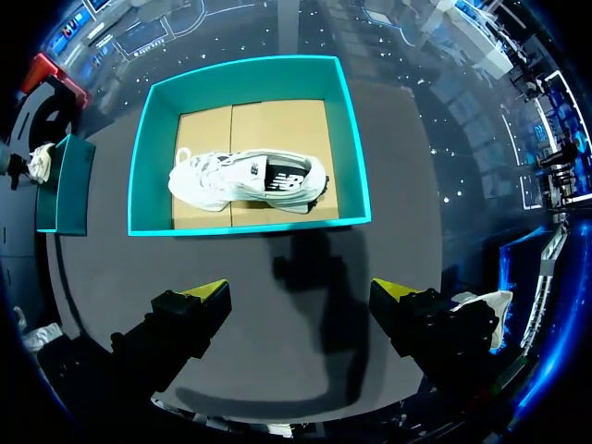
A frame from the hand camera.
(1) Is it the case that the spot at pixel (x=270, y=48) lies farther from the camera than the spot at pixel (x=256, y=278)? Answer yes or no.
Solution: Yes
(2) Looking at this photo, what's the depth of the spot at pixel (x=348, y=174)? Reply in plain English.
Solution: The distance from the camera to the spot at pixel (x=348, y=174) is 11.8 inches.
(3) How far is it from the spot at pixel (x=279, y=70) over to the spot at pixel (x=202, y=119)? Reply in plain English.
Solution: As the crow flies, the spot at pixel (x=279, y=70) to the spot at pixel (x=202, y=119) is 8.4 inches.
(4) So how far away from us is the spot at pixel (x=326, y=246) in this picture? Reply in plain English.
Solution: Along the camera's viewing axis, the spot at pixel (x=326, y=246) is 14.9 inches out.
